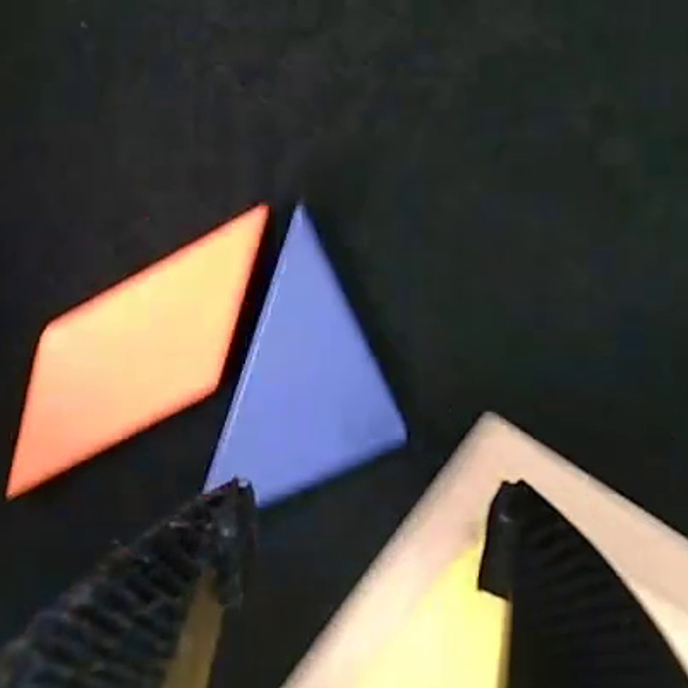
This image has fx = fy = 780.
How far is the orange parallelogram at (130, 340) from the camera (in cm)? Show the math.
Real size: about 2.8 cm
Opposite edges: (103, 291), (172, 414)
Apparent size = sqrt((172 - 103)^2 + (414 - 291)^2) = 141 px
Distance from the camera = focal length * real size / apparent size = 780 * 2.8 / 141 = 15.5 cm
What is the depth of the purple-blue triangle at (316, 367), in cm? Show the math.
Real size: about 2.9 cm
Opposite edges: (251, 346), (388, 391)
Apparent size = sqrt((388 - 251)^2 + (391 - 346)^2) = 144 px
Distance from the camera = focal length * real size / apparent size = 780 * 2.9 / 144 = 15.7 cm
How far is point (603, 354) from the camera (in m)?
0.155
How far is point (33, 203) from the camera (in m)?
0.150
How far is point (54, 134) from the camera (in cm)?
14.7
